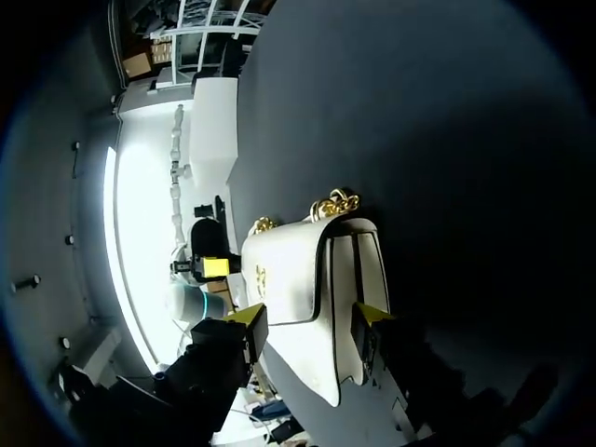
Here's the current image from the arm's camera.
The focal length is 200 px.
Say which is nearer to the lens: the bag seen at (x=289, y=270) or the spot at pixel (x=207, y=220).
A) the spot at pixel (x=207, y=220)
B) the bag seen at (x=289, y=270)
B) the bag seen at (x=289, y=270)
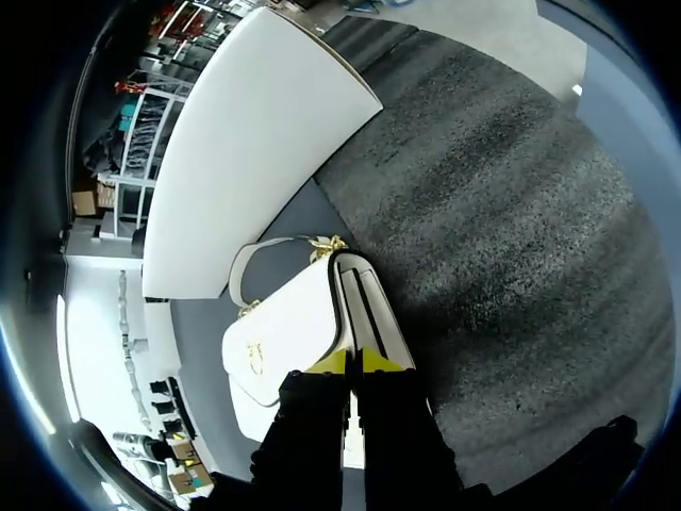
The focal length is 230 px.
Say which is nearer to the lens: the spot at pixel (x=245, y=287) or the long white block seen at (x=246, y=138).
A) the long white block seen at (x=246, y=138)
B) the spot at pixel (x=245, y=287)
A) the long white block seen at (x=246, y=138)
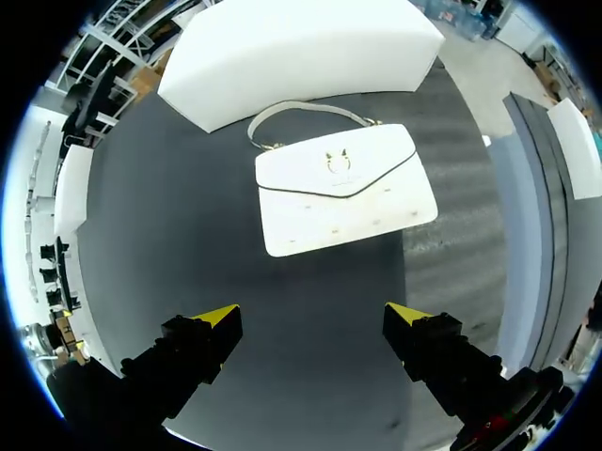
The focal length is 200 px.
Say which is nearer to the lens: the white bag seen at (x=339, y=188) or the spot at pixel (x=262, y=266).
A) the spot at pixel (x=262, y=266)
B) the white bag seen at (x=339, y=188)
B) the white bag seen at (x=339, y=188)
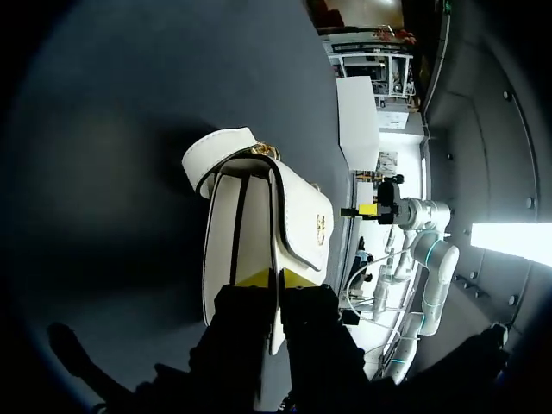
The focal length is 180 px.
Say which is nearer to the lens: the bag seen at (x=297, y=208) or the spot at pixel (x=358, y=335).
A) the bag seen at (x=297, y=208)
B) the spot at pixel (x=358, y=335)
A) the bag seen at (x=297, y=208)
